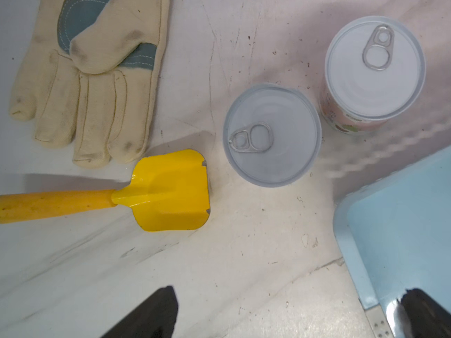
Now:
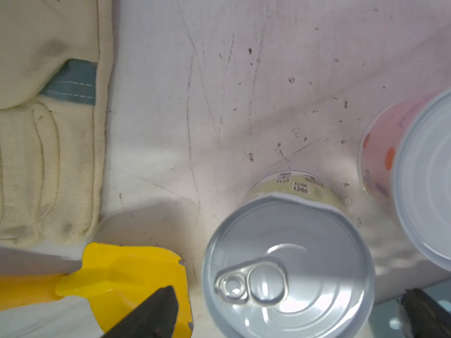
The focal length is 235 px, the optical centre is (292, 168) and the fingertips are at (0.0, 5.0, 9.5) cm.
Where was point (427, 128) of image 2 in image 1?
[340, 45]
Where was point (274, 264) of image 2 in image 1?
[264, 126]
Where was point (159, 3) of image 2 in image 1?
[195, 14]
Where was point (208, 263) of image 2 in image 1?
[226, 128]
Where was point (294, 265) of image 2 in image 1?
[276, 127]
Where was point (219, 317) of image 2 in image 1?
[234, 162]
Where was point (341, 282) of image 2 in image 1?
[304, 135]
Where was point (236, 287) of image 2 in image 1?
[242, 140]
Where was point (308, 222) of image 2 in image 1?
[282, 100]
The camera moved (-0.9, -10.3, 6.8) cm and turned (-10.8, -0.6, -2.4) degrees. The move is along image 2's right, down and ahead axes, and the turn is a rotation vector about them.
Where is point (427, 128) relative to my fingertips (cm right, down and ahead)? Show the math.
Match in image 1: (340, 45)
Lens distortion: small, but non-square pixels can throw off triangulation
Depth by eye ~ 9.1 cm
Right of the camera = (x - centre x) * depth / focal length = (427 - 292) * 9.1 / 235 = 5.2 cm
Down from the camera = (y - centre y) * depth / focal length = (128 - 168) * 9.1 / 235 = -1.5 cm
Offset = (right, down, depth) - fingertips = (5.2, -1.5, 9.1) - (0.0, 5.0, 9.5) = (5.2, -6.5, -0.4) cm
Is that point where the fingertips would close? no
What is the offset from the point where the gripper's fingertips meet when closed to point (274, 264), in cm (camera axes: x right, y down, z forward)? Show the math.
Match in image 1: (264, 126)
Lens distortion: small
Corrected for the turn = (264, 126) rotated by (10.8, 0.6, 2.4) degrees = (268, 77)
Parallax in y = 77 - 264 = -187 px
Pixels from centre = 77 - 168 = -91 px
Depth = (focal length * move down - pixels from centre * move ahead) / parallax = (235 * (-10.3) - (-91) * 6.8) / (-187) = (-2420.5 - (-618.8)) / (-187) = -1801.7 / (-187) = 9.6 cm
Right of the camera ~ -0.7 cm
Down from the camera ~ 3.7 cm
Offset = (right, down, depth) - fingertips = (-0.7, 3.7, 9.6) - (0.0, 5.0, 9.5) = (-0.7, -1.3, 0.1) cm
Is that point where the fingertips would close? maybe
